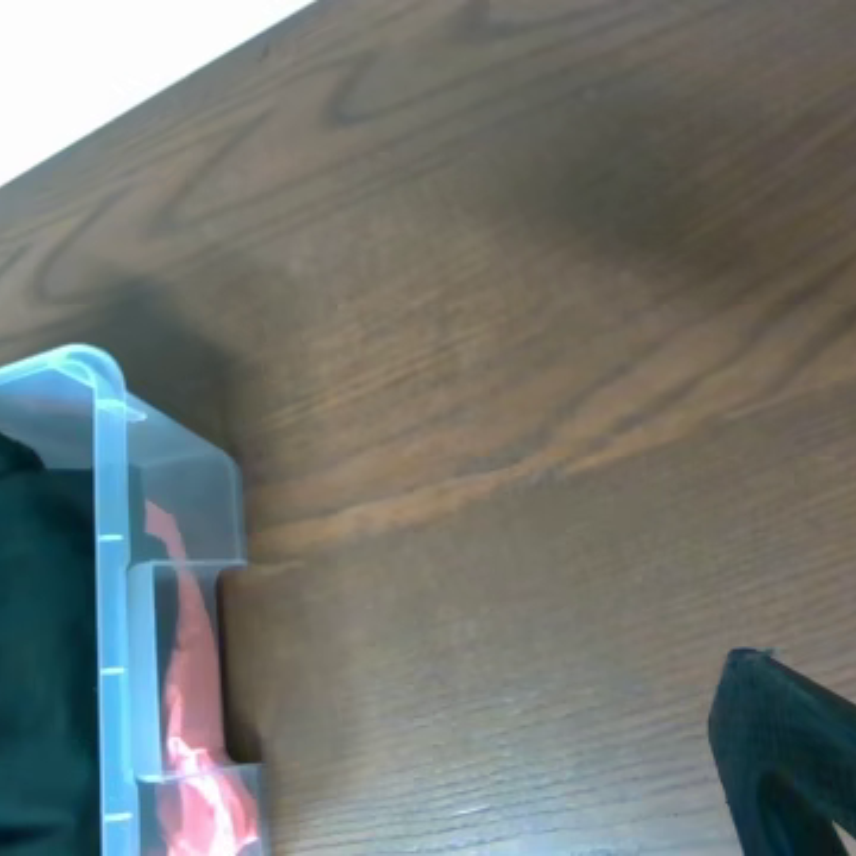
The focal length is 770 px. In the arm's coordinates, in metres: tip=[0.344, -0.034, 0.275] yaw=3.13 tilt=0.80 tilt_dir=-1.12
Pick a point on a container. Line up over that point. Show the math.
Container: pixel (120, 455)
Spot straight below the gripper: (597, 659)
Error right in the picture ≈ -0.170 m
Error up in the picture ≈ 0.081 m
Picture right, in the arm's axes = (cos(yaw), sin(yaw)) = (cos(3.13), sin(3.13)) = (-1.000, 0.012)
Picture up, in the arm's axes = (-sin(yaw), cos(yaw)) = (-0.012, -1.000)
Move = error right × picture right + error up × picture up = -0.170 × (-1.000, 0.012) + 0.081 × (-0.012, -1.000) = (0.169, -0.083) m
Target = tip + move = (0.344, -0.034) + (0.169, -0.083) = (0.513, -0.117) m
Length of the move = √(0.169² + (-0.083)²) = 0.188 m
Already lined up (within 0.02 m)? 0.188 ≥ 0.02, so no
